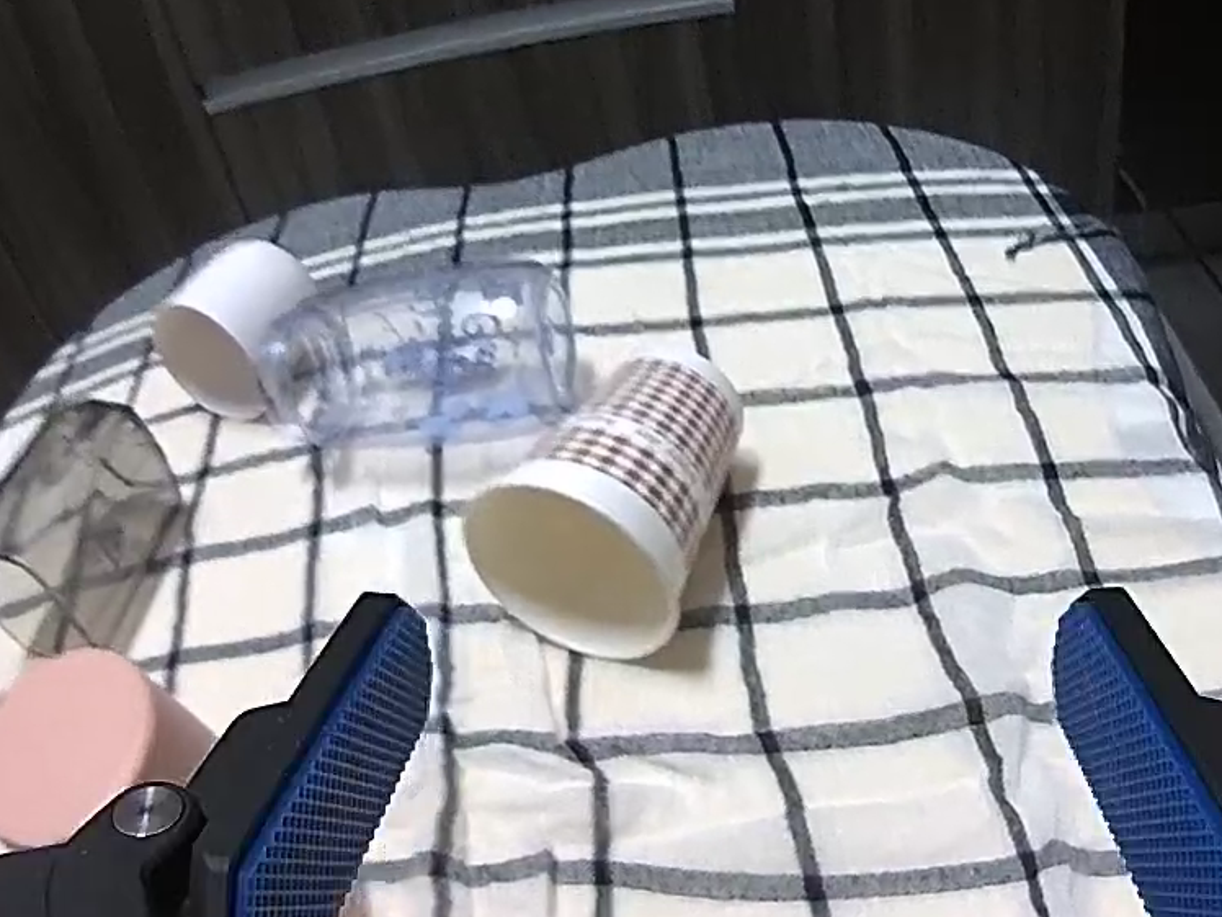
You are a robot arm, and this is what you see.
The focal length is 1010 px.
**Please estimate the real-world length of the patterned paper cup at (603, 509), taking its longest visible dimension. I need it in cm. Return JSON.**
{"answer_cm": 10.3}

**distance camera the white cup at (227, 321)
I need it in cm. Return JSON.**
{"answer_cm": 39.8}

**need width of the patterned paper cup at (603, 509)
I need it in cm. Return JSON.**
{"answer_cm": 6.0}

**Which is nearer to us in this shot, the pink cup at (64, 762) or the cloth at (889, 852)? Return JSON.**
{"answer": "pink cup"}

**camera to the patterned paper cup at (603, 509) distance pls
I need it in cm. Return JSON.**
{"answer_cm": 27.6}

